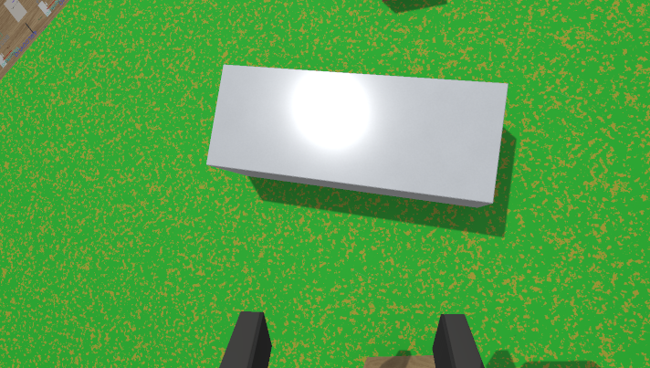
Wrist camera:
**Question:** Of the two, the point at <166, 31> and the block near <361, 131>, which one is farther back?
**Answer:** The point at <166, 31>

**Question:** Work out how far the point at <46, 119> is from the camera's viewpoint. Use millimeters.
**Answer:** 301 millimeters

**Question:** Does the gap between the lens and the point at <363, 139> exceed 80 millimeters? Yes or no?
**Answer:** Yes

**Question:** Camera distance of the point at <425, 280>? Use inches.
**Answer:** 8.5 inches

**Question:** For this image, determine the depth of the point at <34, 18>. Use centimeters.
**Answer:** 158.0 centimeters

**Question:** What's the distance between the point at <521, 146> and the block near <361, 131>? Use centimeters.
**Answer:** 10.0 centimeters

